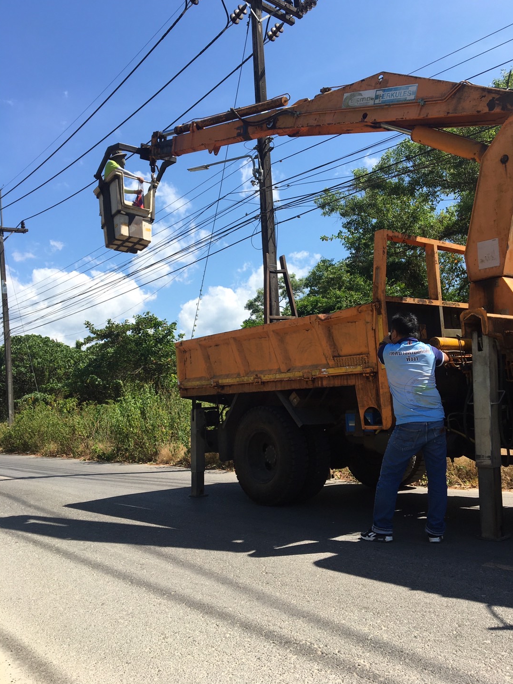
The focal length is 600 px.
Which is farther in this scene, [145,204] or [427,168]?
[427,168]

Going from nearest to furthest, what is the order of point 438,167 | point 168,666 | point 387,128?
point 168,666, point 387,128, point 438,167

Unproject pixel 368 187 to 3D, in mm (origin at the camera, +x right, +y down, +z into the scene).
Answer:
(2866, -3948, 15225)

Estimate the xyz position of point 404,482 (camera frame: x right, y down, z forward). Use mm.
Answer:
(1855, 1770, 7505)

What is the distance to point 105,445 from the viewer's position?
16.5 metres

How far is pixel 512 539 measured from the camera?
197 inches

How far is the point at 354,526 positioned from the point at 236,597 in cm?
213

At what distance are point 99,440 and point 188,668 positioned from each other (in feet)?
48.8

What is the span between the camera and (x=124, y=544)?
545 cm

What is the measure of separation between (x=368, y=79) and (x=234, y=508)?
205 inches

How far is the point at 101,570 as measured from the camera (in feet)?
15.3

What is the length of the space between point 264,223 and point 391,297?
21.8ft

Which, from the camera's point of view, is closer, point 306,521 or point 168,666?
point 168,666

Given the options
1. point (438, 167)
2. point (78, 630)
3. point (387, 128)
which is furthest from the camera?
point (438, 167)

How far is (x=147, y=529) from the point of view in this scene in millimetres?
6055

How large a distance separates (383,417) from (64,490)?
604 cm

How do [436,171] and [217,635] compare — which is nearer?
[217,635]

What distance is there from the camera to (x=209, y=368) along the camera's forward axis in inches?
313

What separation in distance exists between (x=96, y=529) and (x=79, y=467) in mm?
8712

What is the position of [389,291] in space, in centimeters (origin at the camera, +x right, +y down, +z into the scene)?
(313, -120, 1405)

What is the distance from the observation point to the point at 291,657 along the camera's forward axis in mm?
2976

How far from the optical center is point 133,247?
26.1 ft

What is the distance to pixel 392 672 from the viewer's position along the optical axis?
9.10 ft
